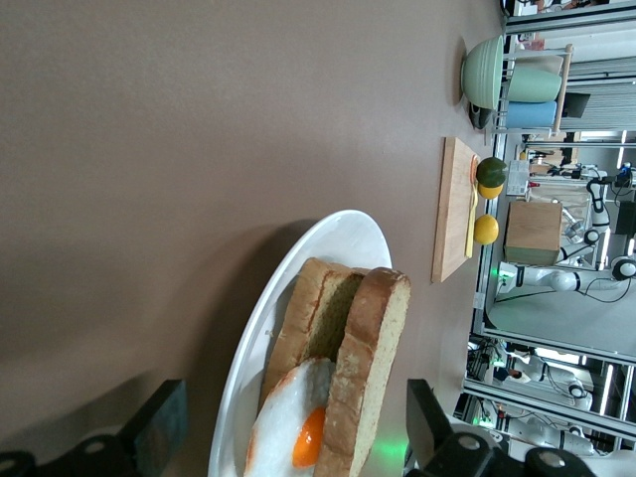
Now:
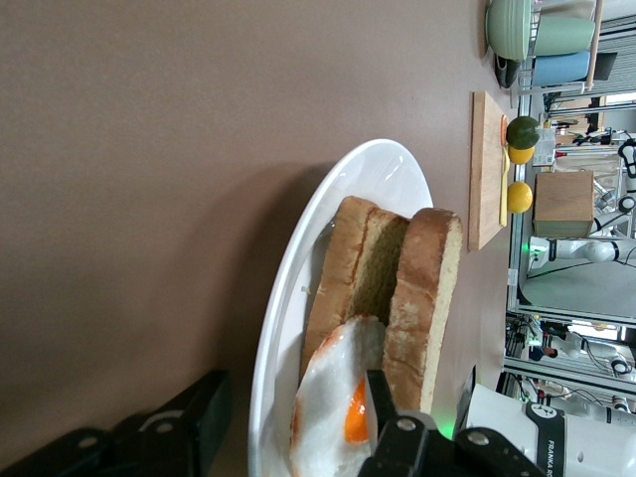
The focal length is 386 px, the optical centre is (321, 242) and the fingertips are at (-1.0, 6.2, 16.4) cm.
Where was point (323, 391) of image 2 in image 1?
[276, 424]
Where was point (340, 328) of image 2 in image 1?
[295, 370]
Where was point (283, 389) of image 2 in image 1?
[243, 416]
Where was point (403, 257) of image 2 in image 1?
[351, 316]
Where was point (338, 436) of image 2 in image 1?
[286, 462]
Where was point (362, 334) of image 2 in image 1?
[314, 374]
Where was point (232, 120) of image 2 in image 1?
[219, 199]
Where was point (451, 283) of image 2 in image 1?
[397, 329]
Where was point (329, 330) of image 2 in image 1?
[286, 370]
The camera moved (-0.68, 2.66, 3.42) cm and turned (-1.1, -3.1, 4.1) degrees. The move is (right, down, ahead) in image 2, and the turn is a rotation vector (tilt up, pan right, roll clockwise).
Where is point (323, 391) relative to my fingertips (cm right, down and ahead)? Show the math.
In image 1: (276, 424)
Lens distortion: small, but the parallax is too slight for a reliable depth
Depth by eye ≈ 16.8 cm
Right of the camera = (x - centre x) × depth / focal length = (323 - 321) × 16.8 / 386 = 0.1 cm
Down from the camera = (y - centre y) × depth / focal length = (391 - 242) × 16.8 / 386 = 6.5 cm
Offset = (right, down, depth) - fingertips = (0.1, 6.5, 16.8) - (-1.0, 6.2, 16.4) = (1.1, 0.3, 0.4) cm
Would the fingertips close on that exact spot? yes
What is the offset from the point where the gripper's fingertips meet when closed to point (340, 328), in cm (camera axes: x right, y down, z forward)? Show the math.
In image 1: (295, 370)
Lens distortion: small
With the camera's turn undone = (295, 370) rotated by (1.1, 3.1, -4.1) degrees = (325, 362)
Shift in y = 362 - 328 = 34 px
Pixels from centre = 362 - 242 = 120 px
Depth = (focal length × move down - pixels from centre × move ahead) / shift = (386 × 2.66 - 120 × 3.42) / 34 = (1026.76 - 410.4) / 34 = 616.36 / 34 = 18.1 cm
Right of the camera = (x - centre x) × depth / focal length = (340 - 321) × 18.1 / 386 = 0.9 cm
Down from the camera = (y - centre y) × depth / focal length = (328 - 242) × 18.1 / 386 = 4.0 cm
Offset = (right, down, depth) - fingertips = (0.9, 4.0, 18.1) - (-1.0, 6.2, 16.4) = (1.9, -2.2, 1.7) cm
Would the fingertips close on that exact spot? no
